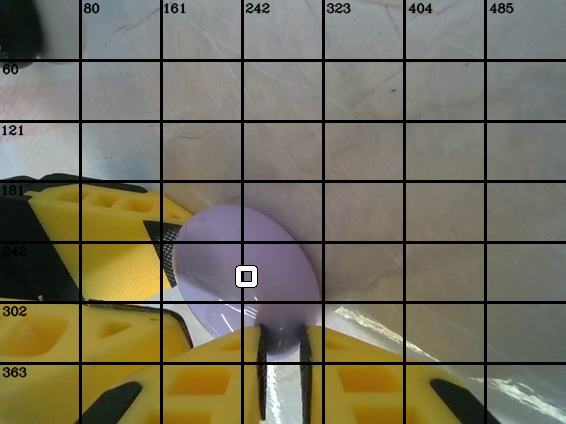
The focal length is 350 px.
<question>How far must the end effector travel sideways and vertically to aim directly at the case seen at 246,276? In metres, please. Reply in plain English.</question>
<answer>0.010m to the left and 0.019m up in the gripper frame.</answer>
